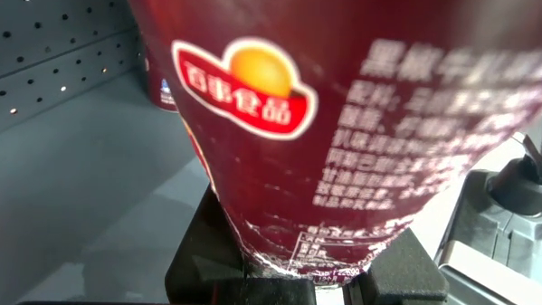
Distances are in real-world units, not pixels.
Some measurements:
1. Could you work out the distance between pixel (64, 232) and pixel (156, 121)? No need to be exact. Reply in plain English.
Taking depth into account, pixel (64, 232) and pixel (156, 121) are 15 centimetres apart.
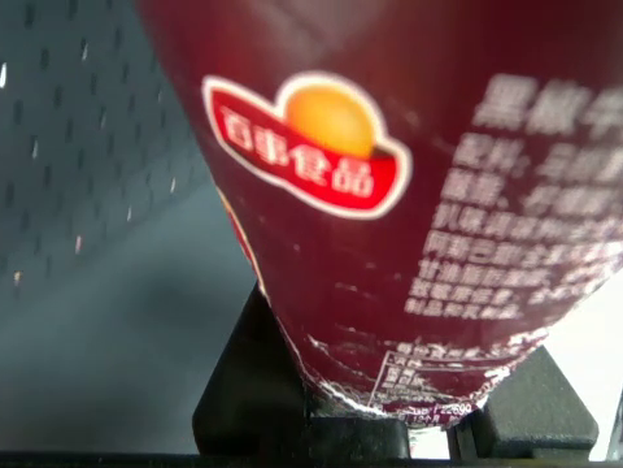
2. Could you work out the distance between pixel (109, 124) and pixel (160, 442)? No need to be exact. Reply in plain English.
Taking depth into account, pixel (109, 124) and pixel (160, 442) are 21 centimetres apart.
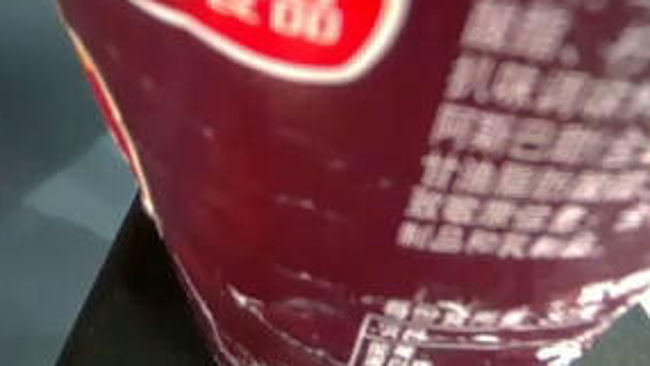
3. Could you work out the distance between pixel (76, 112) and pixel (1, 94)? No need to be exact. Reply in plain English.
Taking depth into account, pixel (76, 112) and pixel (1, 94) are 3 centimetres apart.
